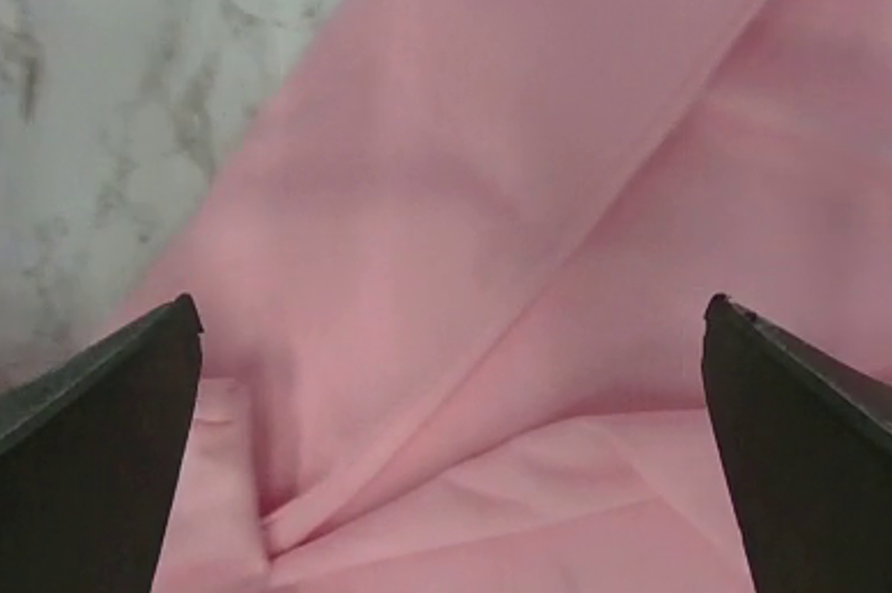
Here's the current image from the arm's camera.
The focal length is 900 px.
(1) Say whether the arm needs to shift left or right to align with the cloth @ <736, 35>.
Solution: right
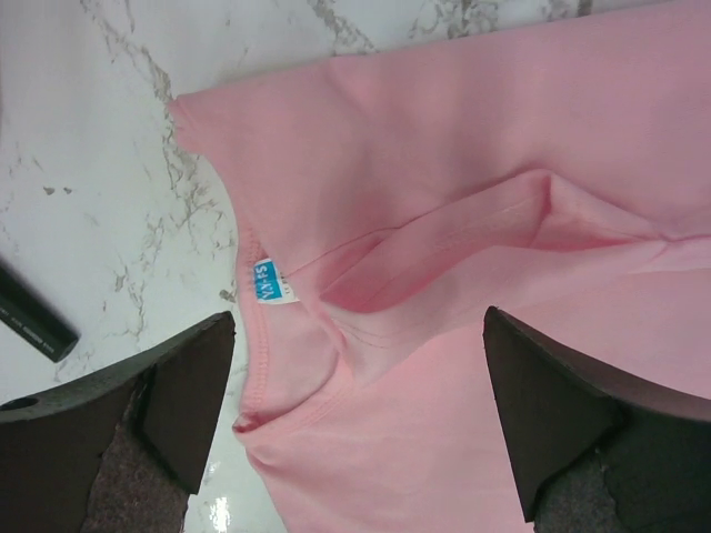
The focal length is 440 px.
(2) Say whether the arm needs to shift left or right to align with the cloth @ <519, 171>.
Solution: right
